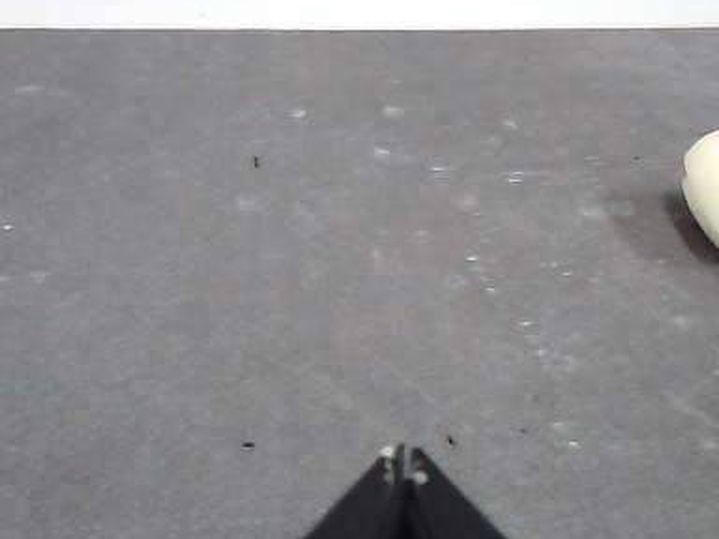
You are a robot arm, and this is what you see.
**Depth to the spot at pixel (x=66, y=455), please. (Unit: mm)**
299

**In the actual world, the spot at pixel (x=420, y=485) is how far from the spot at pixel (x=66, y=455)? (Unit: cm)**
22

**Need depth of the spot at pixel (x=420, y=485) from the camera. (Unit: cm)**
11

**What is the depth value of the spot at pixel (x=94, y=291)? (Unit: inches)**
15

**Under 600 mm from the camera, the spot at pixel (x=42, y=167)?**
yes

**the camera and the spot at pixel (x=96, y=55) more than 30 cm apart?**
yes

